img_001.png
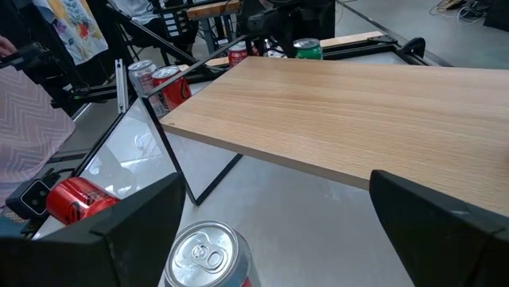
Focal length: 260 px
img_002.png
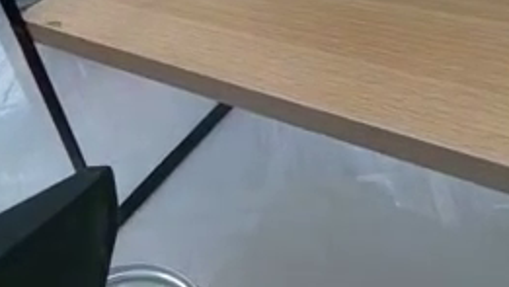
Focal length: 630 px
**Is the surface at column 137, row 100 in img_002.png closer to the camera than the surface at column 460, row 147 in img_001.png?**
No.

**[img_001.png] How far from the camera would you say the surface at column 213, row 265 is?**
173 mm.

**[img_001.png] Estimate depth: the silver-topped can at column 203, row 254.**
180 mm.

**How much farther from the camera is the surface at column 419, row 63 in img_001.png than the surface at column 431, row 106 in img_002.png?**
386 mm.

